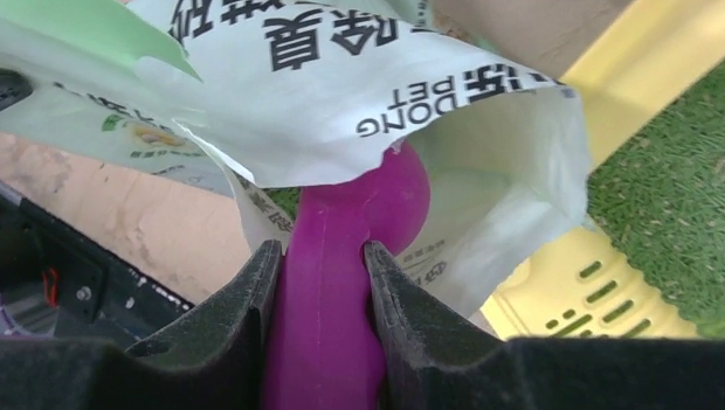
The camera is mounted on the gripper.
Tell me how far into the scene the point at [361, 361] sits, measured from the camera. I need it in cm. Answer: 9.2 centimetres
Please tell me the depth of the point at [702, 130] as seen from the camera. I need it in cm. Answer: 29.9 centimetres
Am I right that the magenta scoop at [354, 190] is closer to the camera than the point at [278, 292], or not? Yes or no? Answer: no
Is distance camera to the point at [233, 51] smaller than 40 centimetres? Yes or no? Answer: yes
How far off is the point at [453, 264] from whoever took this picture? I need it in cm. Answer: 18.3 centimetres
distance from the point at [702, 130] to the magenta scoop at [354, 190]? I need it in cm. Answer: 24.5 centimetres
